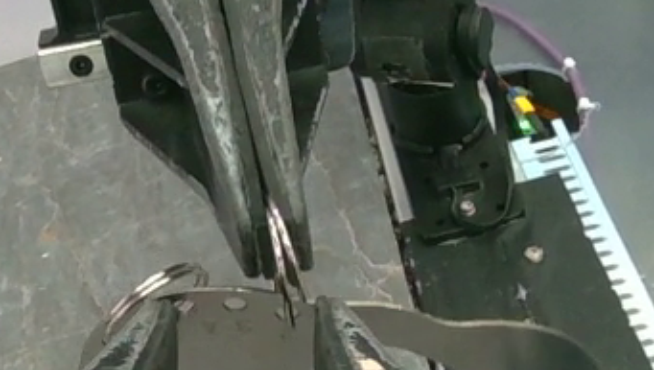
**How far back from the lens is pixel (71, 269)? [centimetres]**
Approximately 61.4 centimetres.

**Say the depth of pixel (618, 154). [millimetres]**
Approximately 573 millimetres.

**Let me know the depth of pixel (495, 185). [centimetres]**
Approximately 56.5 centimetres.

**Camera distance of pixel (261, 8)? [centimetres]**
Approximately 14.9 centimetres.

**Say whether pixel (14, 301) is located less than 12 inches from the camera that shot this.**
No.

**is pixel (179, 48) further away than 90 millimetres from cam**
Yes.

